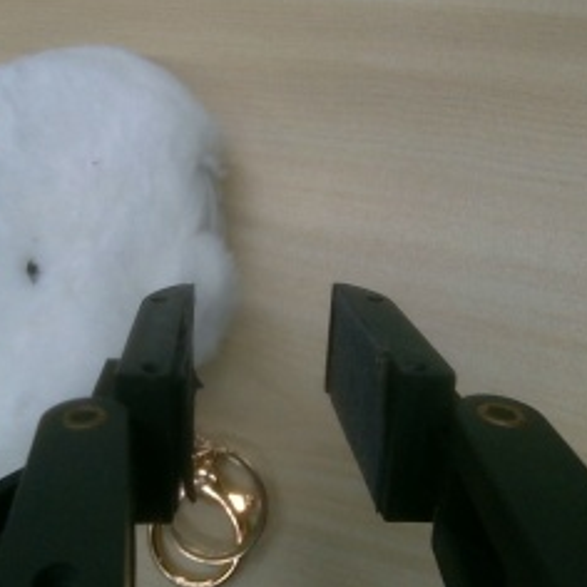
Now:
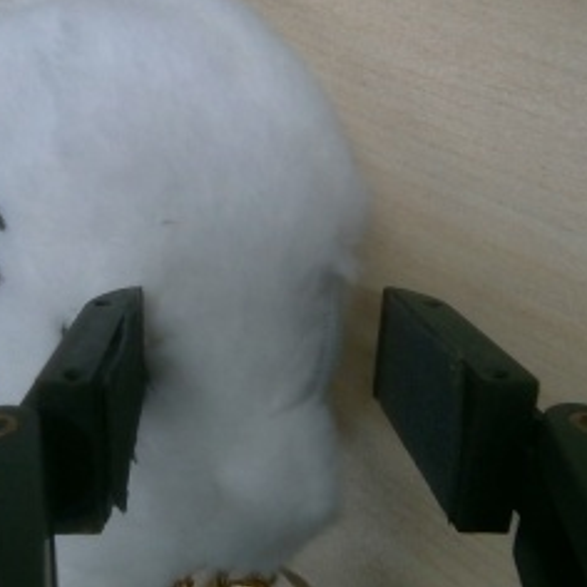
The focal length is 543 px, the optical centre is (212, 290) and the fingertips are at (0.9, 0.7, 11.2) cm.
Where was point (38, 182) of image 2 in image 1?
[4, 164]
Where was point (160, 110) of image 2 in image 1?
[82, 99]
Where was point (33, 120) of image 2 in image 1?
out of view
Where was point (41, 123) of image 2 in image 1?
[4, 126]
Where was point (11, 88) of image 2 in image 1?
out of view
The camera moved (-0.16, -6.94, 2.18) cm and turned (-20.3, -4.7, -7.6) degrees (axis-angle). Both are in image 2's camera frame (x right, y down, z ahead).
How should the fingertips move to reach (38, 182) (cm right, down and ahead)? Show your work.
Match in image 1: (4, 164)
Lens distortion: small
With the camera's turn undone = (4, 164) rotated by (20.3, 4.7, 7.6) degrees = (58, -89)
Shift in y = -89 − 182 = -271 px
Pixels from centre = -89 − 290 = -379 px
Depth = (focal length × move down − pixels from centre × move ahead) ÷ shift = (543 × (-6.94) − (-379) × 2.18) ÷ (-271) = (-3768.42 − (-826.22)) ÷ (-271) = -2942.2 ÷ (-271) = 10.9 cm
Right of the camera = (x − centre x) × depth ÷ focal length = (38 − 212) × 10.9 ÷ 543 = -3.5 cm
Down from the camera = (y − centre y) × depth ÷ focal length = (182 − 290) × 10.9 ÷ 543 = -2.2 cm
Offset = (right, down, depth) − fingertips = (-3.5, -2.2, 10.9) − (0.9, 0.7, 11.2) = (-4.4, -2.9, -0.3) cm
If I closed now, would that point be between the fingertips? no
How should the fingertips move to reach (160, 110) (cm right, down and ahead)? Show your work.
Match in image 1: (82, 99)
Lens distortion: small
With the camera's turn undone = (82, 99) rotated by (20.3, 4.7, 7.6) degrees = (151, -172)
Shift in y = -172 − 110 = -282 px
Pixels from centre = -172 − 290 = -462 px
Depth = (focal length × move down − pixels from centre × move ahead) ÷ shift = (543 × (-6.94) − (-462) × 2.18) ÷ (-282) = (-3768.42 − (-1007.16)) ÷ (-282) = -2761.26 ÷ (-282) = 9.8 cm
Right of the camera = (x − centre x) × depth ÷ focal length = (160 − 212) × 9.8 ÷ 543 = -0.9 cm
Down from the camera = (y − centre y) × depth ÷ focal length = (110 − 290) × 9.8 ÷ 543 = -3.2 cm
Offset = (right, down, depth) − fingertips = (-0.9, -3.2, 9.8) − (0.9, 0.7, 11.2) = (-1.8, -3.9, -1.4) cm
If I closed now, would that point be between the fingertips? no
